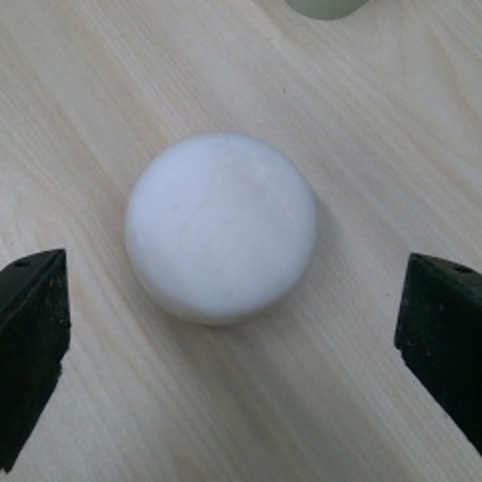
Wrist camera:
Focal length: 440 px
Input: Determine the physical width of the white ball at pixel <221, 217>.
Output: 61 mm.
